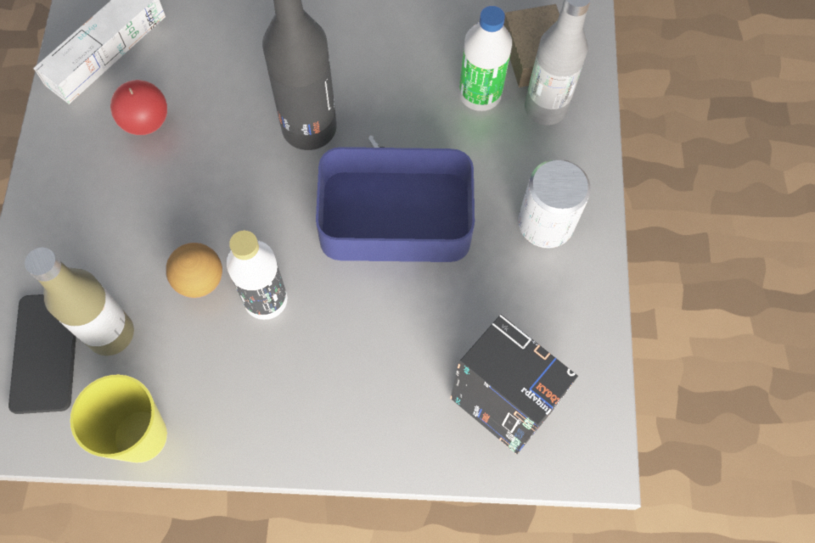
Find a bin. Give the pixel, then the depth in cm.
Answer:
(395,204), 115.9 cm

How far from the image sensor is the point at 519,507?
1.65 metres

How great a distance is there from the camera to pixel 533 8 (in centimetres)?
123.0

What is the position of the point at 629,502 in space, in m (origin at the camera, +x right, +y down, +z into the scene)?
(0.258, 0.269, 1.023)

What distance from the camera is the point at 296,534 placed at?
1626 millimetres

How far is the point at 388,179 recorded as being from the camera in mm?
1173

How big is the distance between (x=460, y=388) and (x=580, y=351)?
185 mm

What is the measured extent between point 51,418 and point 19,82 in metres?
1.20

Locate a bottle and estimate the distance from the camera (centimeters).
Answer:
(485, 60), 111.1 centimeters

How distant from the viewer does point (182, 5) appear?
1.28 metres

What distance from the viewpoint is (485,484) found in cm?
102.9

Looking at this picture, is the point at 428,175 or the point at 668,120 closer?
the point at 428,175

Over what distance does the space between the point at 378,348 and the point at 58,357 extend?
38.9cm

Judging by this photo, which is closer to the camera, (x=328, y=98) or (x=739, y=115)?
(x=328, y=98)

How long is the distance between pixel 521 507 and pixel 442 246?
2.481 feet

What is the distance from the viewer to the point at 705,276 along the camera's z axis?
1.83 metres

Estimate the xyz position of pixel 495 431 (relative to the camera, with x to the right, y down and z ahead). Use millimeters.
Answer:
(103, 187, 1031)

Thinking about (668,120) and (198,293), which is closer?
(198,293)

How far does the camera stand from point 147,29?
1253 millimetres
